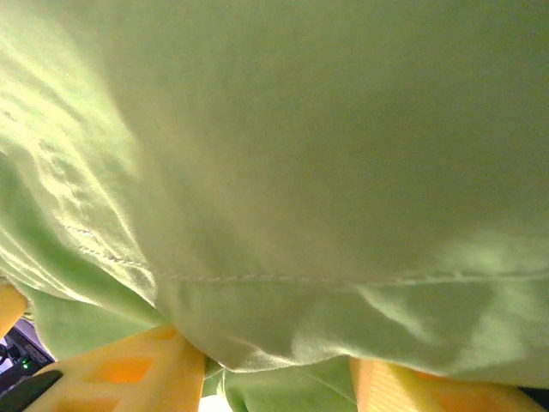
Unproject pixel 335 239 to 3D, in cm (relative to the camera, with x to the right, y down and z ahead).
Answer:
(1.0, 0.5, 5.2)

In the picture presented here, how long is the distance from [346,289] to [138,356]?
0.154ft

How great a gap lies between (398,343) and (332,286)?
0.043 ft

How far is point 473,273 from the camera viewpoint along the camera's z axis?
0.156 feet

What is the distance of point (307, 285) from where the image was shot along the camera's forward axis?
0.057 meters

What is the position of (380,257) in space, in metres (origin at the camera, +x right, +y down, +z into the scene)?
(0.016, 0.007, 0.050)

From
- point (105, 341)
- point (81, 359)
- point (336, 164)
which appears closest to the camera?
point (336, 164)

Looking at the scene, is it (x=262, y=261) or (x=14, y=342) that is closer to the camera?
(x=262, y=261)

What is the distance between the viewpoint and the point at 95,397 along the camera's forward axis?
0.058m

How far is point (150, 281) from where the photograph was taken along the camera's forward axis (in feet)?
0.232

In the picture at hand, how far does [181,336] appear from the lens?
76 mm

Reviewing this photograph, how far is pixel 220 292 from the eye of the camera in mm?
63

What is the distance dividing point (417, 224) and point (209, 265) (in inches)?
1.42

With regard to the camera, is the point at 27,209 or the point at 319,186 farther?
the point at 27,209

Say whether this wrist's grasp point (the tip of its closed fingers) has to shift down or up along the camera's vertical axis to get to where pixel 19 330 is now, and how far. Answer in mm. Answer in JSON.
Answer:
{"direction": "down", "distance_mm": 122}

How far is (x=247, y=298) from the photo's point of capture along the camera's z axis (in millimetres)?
60

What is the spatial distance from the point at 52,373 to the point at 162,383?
22 mm

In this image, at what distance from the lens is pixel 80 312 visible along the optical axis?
4.26 inches

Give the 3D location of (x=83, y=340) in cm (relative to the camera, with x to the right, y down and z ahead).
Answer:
(-6.1, 4.4, 10.9)

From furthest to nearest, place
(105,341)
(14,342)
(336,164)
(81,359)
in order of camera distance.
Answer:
(14,342)
(105,341)
(81,359)
(336,164)

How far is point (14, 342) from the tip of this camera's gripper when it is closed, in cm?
49.6

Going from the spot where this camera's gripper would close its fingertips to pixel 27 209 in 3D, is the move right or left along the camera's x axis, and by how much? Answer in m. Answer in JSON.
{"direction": "left", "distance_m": 0.064}

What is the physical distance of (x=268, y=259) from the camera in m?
0.058

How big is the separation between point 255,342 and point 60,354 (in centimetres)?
9.2

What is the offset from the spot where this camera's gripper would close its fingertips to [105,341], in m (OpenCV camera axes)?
(-0.054, 0.007, 0.013)

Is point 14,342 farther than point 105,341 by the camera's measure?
Yes
